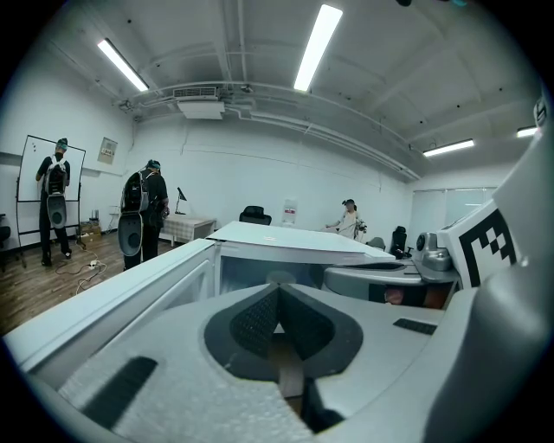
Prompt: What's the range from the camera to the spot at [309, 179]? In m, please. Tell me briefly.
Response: The camera is separated from the spot at [309, 179] by 2.681m.

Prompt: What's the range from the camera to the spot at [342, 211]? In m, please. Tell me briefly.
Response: The camera is separated from the spot at [342, 211] by 2.818m.

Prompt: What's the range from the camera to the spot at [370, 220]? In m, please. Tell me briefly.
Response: The camera is separated from the spot at [370, 220] by 2.942m.

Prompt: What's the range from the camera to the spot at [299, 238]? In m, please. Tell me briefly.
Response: The camera is separated from the spot at [299, 238] by 0.348m.

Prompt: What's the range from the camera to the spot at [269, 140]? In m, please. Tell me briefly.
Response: The camera is separated from the spot at [269, 140] by 2.526m.

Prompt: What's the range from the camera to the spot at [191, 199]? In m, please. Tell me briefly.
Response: The camera is separated from the spot at [191, 199] by 2.418m.

